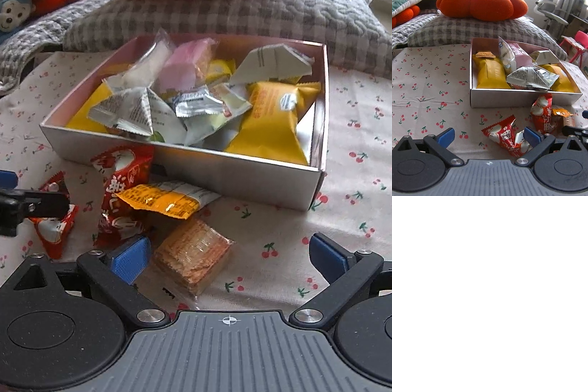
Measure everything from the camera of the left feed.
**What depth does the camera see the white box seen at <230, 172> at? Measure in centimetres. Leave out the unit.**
17.9

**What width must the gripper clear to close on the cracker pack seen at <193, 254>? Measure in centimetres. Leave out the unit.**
3.7

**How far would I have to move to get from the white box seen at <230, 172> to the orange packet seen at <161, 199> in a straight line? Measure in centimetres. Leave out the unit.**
4.8

